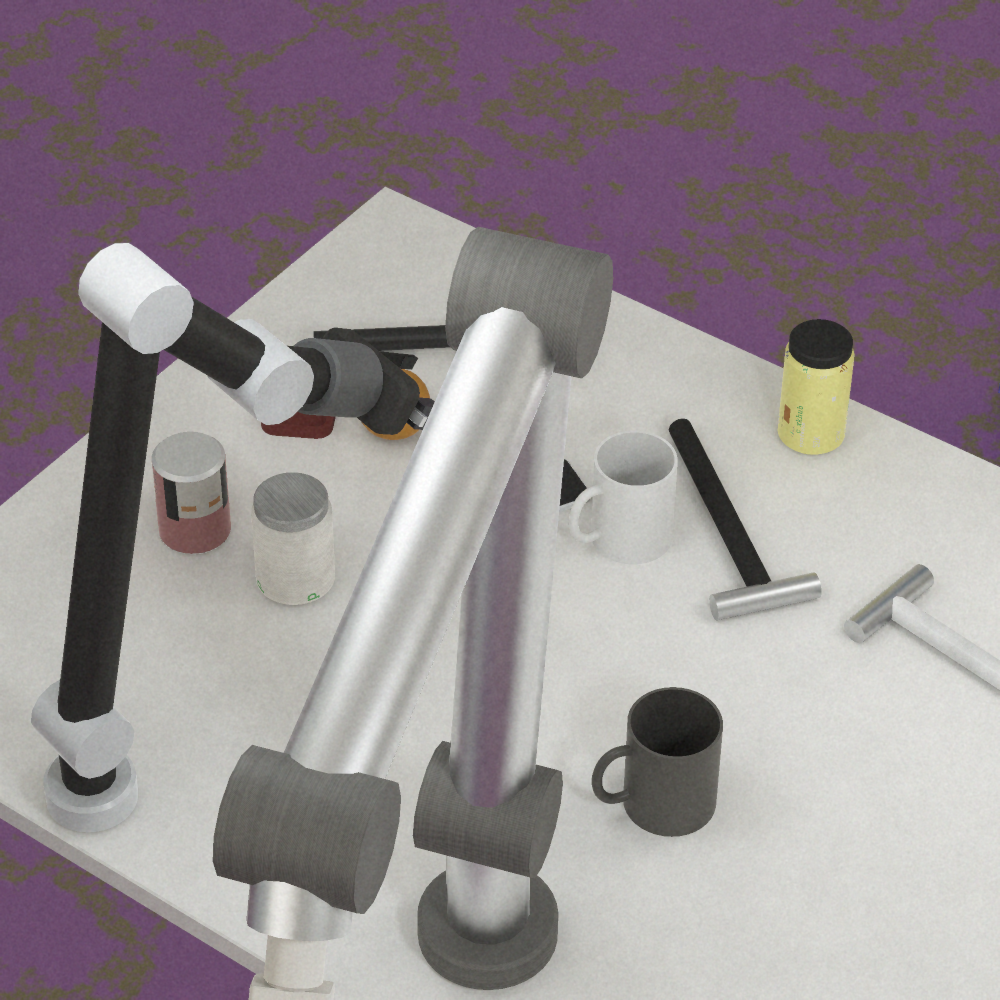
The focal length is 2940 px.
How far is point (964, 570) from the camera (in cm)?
299.8
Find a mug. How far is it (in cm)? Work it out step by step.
Location: (668, 762)
Opposite edges: (634, 822), (710, 700)
Span in pixels = √((710 − 634)² + (822 − 700)²) = 144 px
Actual span ≈ 13.7 cm
Distance from the camera = focal length × actual span ÷ span in pixels = 2940 × 13.7 ÷ 144 = 279.7 cm
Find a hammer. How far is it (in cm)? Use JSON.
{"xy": [920, 624], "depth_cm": 291.2}
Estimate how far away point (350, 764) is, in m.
2.05
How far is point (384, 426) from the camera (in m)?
2.65
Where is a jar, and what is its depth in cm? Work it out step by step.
Location: (816, 387)
Opposite edges: (809, 453), (823, 319)
Span in pixels = √((823 − 809)² + (453 − 319)²) = 135 px
Actual span ≈ 14.6 cm
Distance from the camera = focal length × actual span ÷ span in pixels = 2940 × 14.6 ÷ 135 = 318.0 cm
